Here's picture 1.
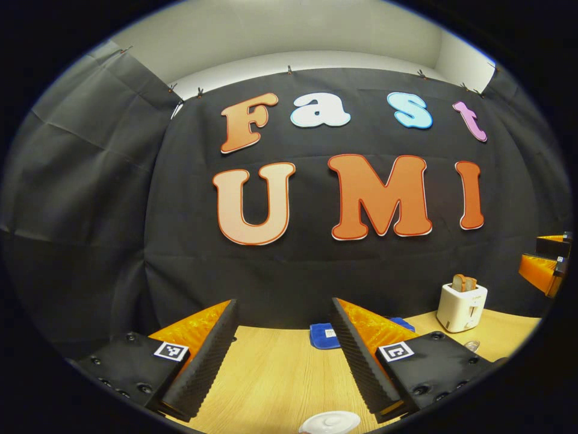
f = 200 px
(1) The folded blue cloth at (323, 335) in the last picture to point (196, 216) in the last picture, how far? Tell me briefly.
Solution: Just about 659 mm.
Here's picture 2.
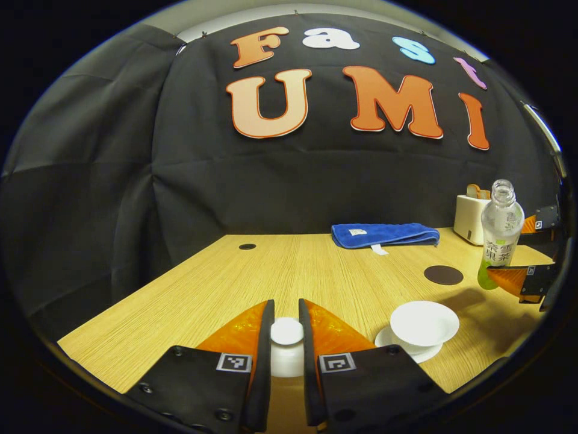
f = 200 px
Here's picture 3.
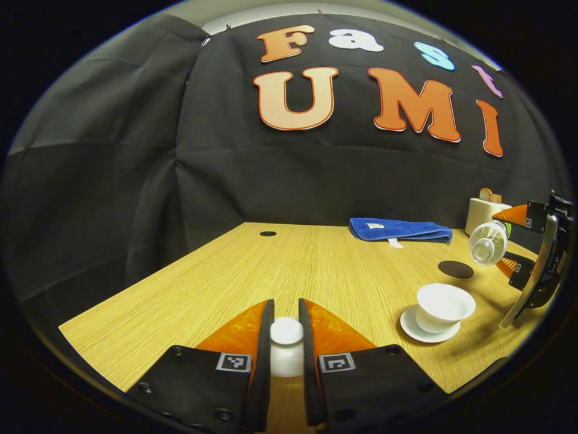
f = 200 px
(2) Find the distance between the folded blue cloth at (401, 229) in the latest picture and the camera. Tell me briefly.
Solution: Roughly 555 mm.
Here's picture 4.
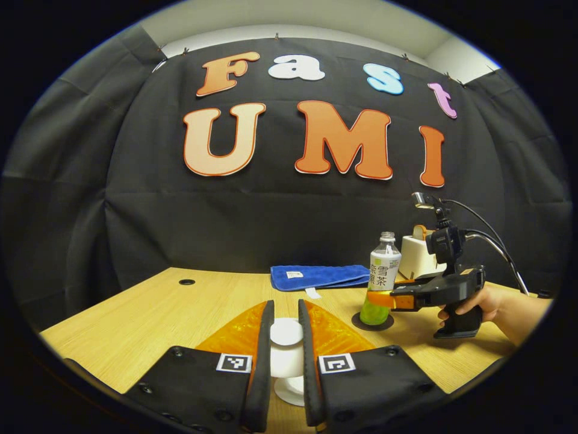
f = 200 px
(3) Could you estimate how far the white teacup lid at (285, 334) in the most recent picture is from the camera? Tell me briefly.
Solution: 96 mm, roughly.
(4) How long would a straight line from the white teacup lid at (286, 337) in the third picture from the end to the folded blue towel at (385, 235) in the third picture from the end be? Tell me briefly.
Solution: roughly 549 mm
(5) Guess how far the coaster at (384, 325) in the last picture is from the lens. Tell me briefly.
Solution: Somewhere near 307 mm.
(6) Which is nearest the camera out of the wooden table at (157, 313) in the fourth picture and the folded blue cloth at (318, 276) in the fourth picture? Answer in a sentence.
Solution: That's the wooden table.
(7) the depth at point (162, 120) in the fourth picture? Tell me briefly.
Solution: 550 mm, roughly.
